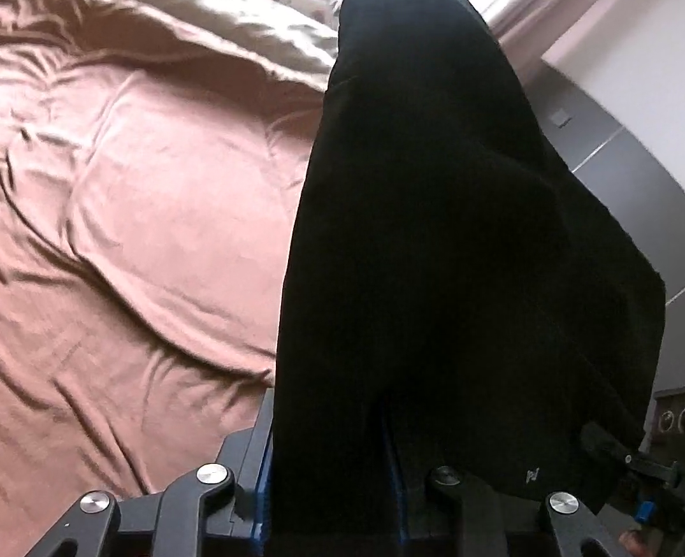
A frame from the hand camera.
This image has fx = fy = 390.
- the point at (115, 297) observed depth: 302 mm
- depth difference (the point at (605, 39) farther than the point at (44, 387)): 1133 mm
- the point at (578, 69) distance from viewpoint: 1462 mm
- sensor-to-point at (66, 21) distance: 453 mm
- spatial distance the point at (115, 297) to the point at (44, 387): 108 mm
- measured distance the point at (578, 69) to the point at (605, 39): 253 mm
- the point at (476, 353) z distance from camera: 114 mm
